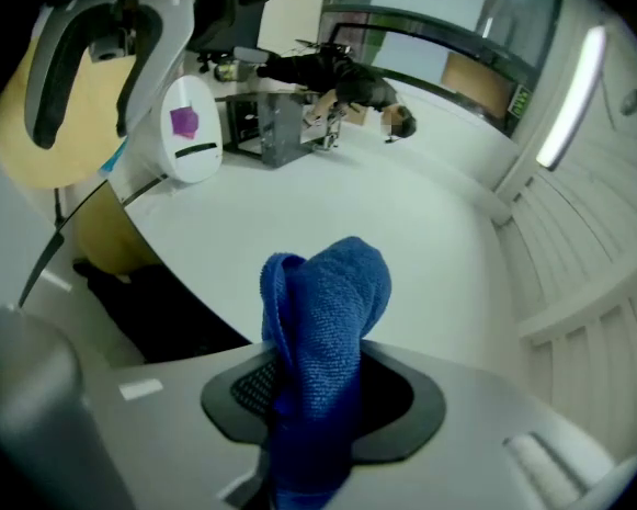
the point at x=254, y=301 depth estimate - 63.4 cm
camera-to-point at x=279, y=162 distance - 113.0 cm
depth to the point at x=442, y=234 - 100.1 cm
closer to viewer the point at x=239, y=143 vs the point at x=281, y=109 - the point at x=281, y=109
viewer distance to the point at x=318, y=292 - 9.4 cm
